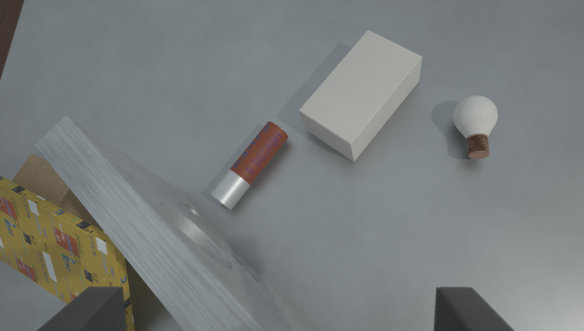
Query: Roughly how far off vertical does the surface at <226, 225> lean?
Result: 90°
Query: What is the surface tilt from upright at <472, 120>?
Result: 51°
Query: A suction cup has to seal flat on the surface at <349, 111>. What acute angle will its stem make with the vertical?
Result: 0°
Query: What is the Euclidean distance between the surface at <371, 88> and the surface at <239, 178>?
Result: 10 centimeters
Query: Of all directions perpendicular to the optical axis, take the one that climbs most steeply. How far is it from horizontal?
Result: 25°
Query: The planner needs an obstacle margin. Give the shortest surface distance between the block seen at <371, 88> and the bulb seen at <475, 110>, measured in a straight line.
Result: 3 centimeters
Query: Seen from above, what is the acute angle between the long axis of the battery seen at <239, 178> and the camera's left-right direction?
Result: 52°
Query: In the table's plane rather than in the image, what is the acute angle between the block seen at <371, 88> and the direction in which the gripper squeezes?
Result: 50°
